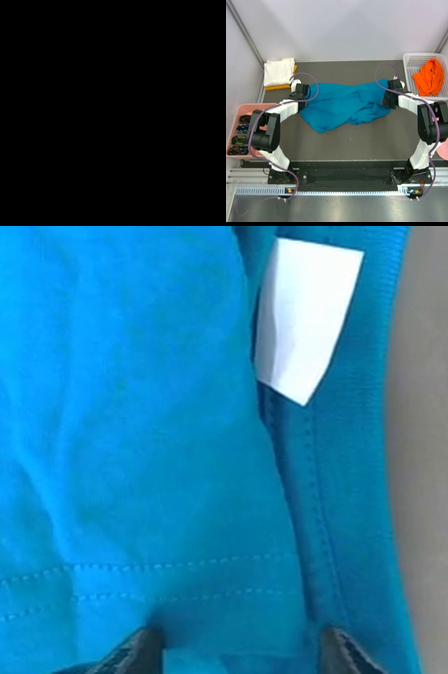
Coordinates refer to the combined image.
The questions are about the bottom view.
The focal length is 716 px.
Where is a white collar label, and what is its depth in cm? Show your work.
Position in the image: (306, 318)
Edges: (281, 394), (319, 244)
Size in the image = sqrt((319 - 281)^2 + (394 - 244)^2) = 155 px
Physical size: about 2.7 cm
Depth = focal length * physical size / size in the image = 716 * 2.7 / 155 = 12.5 cm
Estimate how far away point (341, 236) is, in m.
0.124
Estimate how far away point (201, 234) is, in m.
0.121
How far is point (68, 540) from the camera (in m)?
0.139
